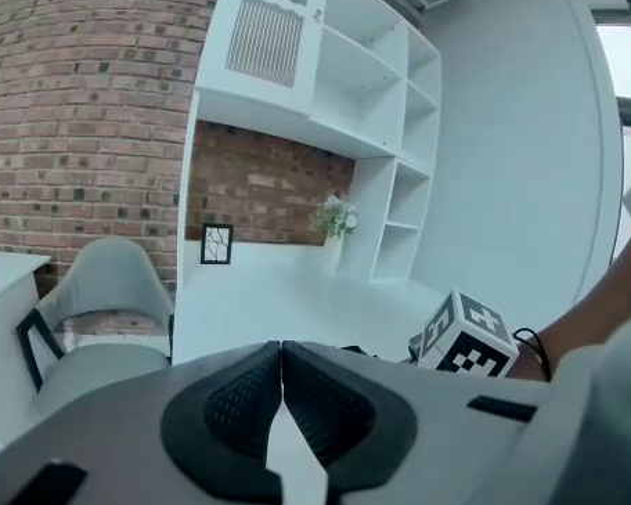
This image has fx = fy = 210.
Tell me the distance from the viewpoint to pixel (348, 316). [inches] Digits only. 22.7
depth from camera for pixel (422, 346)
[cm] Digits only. 19.4
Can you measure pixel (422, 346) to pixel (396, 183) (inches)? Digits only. 40.2
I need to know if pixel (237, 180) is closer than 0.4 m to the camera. No.
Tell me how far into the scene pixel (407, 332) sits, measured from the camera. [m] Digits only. 0.553
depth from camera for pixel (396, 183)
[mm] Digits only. 1053
